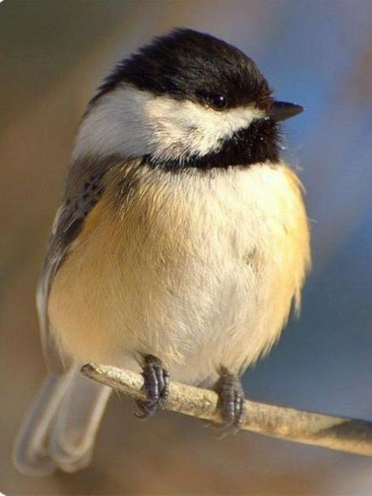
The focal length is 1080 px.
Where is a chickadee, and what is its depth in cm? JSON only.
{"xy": [165, 242], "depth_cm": 25.5}
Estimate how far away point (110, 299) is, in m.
0.261
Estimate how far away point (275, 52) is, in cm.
26.0
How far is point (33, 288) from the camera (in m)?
0.279
